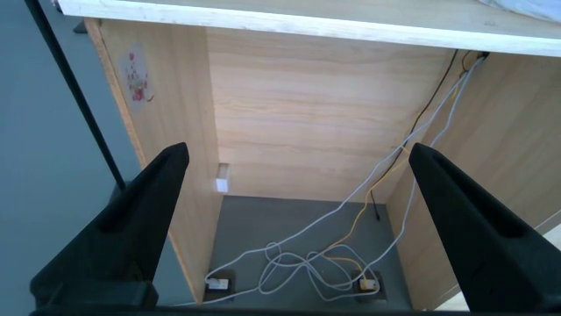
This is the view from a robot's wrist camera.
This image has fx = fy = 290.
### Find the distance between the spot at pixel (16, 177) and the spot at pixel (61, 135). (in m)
0.191 meters

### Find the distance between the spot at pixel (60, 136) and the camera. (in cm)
102.2 centimeters

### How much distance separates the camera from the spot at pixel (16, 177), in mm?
942 millimeters

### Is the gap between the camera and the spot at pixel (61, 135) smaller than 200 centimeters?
yes

